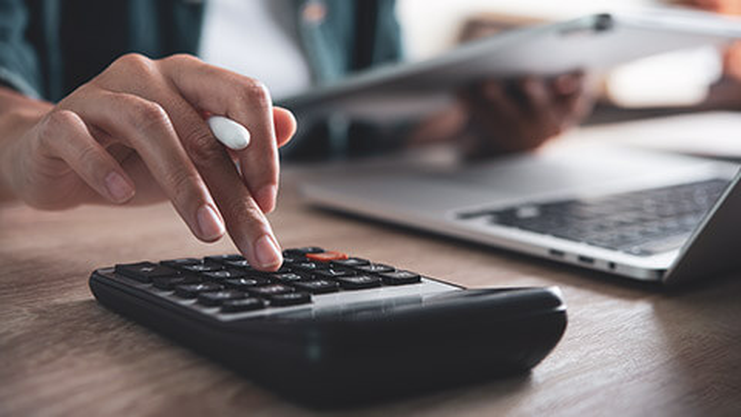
Along its longest axis, the calculator measures 7.1 inches.
The camera is separated from the calculator by 15.9 inches.
Seen from the camera, of the calculator button @ (x=144, y=271) and the laptop keyboard the further one is the laptop keyboard.
